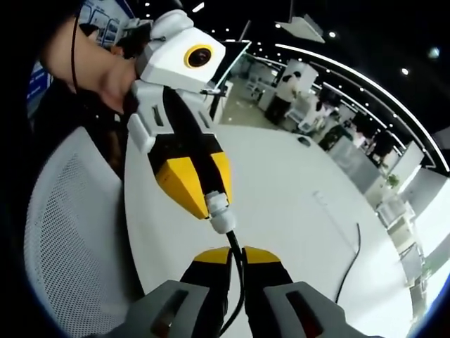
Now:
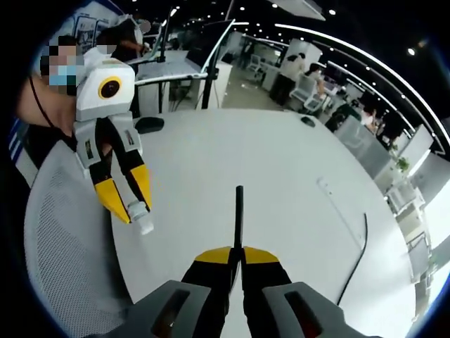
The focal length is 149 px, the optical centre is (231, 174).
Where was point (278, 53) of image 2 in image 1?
[275, 73]
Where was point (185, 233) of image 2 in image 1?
[205, 233]
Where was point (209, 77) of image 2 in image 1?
[219, 93]
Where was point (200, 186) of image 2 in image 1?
hidden
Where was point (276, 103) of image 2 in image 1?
[271, 123]
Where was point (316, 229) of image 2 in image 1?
[316, 233]
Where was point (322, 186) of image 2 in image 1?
[318, 199]
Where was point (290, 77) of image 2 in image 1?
[285, 98]
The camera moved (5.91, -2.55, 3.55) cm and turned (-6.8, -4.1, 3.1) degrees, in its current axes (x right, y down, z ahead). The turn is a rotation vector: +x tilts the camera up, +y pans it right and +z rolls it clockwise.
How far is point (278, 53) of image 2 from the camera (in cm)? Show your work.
Same point in image 1: (275, 73)
Lens distortion: too large to triangulate
Depth ≈ 340.7 cm
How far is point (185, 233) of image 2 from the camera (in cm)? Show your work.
Same point in image 1: (205, 233)
Lens distortion: too large to triangulate
Depth ≈ 24.9 cm
